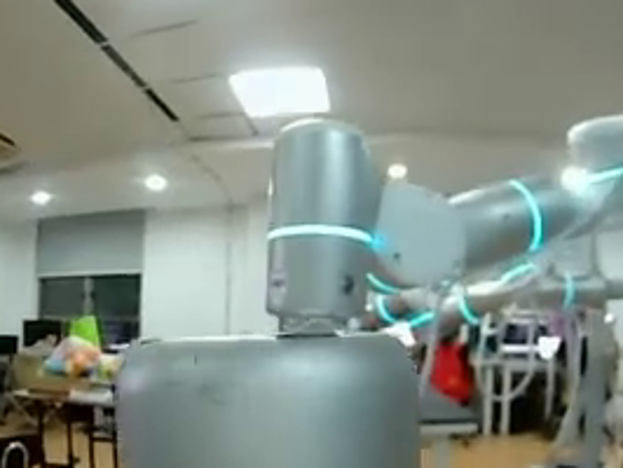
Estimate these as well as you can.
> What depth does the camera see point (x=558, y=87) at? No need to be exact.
Approximately 305 cm.
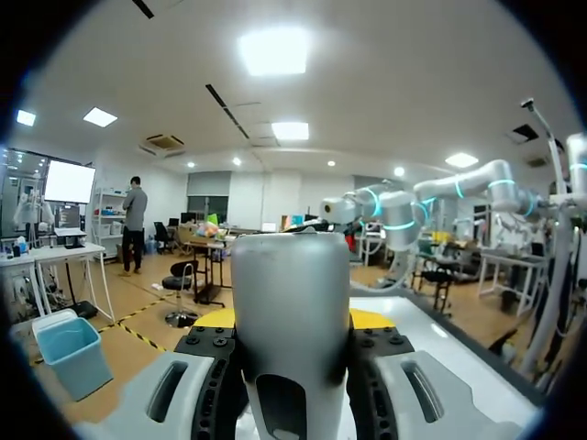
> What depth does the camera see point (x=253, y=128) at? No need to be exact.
Approximately 301 cm.
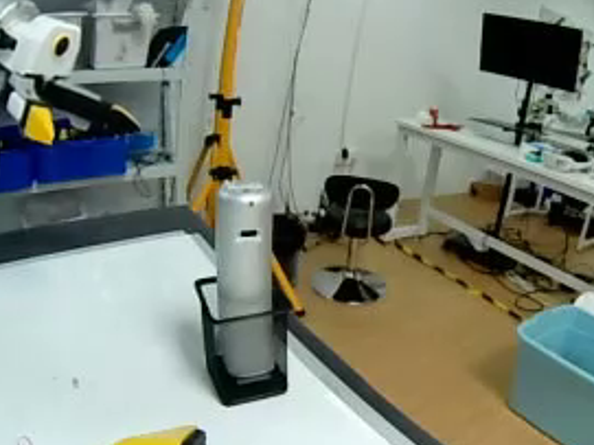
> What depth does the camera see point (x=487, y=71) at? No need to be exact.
Approximately 243 cm.
